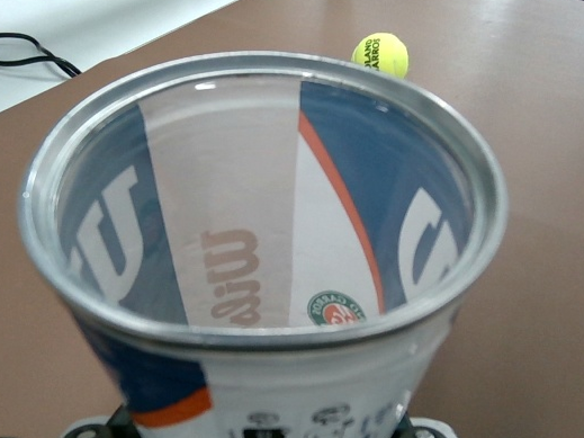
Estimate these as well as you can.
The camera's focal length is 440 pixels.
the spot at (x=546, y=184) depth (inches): 17.0
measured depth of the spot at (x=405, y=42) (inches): 27.0
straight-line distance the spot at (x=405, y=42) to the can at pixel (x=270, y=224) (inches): 24.6
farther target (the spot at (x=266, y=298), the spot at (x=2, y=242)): spot at (x=2, y=242)
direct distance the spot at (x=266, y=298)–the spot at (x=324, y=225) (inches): 1.7
